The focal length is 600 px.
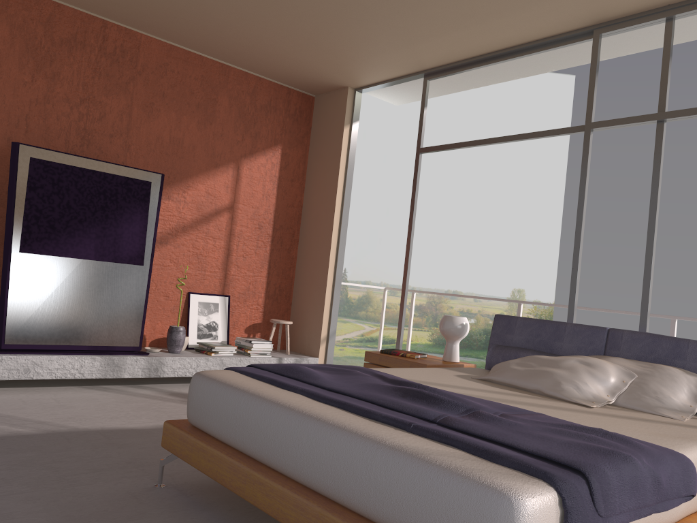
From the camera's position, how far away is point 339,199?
640cm

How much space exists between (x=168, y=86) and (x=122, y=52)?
491mm

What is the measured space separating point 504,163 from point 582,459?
22938 millimetres

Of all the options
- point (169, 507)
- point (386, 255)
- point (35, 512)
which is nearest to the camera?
point (35, 512)

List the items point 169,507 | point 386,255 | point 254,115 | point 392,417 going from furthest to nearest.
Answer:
1. point 386,255
2. point 254,115
3. point 169,507
4. point 392,417

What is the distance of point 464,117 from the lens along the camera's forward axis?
2368 cm

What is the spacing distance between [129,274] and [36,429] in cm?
176

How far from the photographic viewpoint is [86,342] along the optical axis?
15.9 ft

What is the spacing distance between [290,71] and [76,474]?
14.6 feet

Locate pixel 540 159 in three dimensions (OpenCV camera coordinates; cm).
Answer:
(752, -402, 2370)

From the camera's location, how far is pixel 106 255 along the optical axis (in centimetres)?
496

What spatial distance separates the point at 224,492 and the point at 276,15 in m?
3.69

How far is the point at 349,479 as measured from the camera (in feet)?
6.35

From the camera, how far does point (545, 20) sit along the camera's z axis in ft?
14.7

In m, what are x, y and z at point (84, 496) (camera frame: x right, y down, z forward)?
(-1.15, 1.03, 2.63)

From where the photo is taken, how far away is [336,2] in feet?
14.9

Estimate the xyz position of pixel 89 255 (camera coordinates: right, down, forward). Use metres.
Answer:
(-2.09, -0.05, 4.87)

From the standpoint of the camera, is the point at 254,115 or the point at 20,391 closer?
the point at 20,391

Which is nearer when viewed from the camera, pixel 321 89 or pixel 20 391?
pixel 20 391

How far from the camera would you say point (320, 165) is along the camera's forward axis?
6643 mm

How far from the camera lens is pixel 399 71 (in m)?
5.82

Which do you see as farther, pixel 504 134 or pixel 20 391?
pixel 504 134

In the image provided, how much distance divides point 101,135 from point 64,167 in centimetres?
67
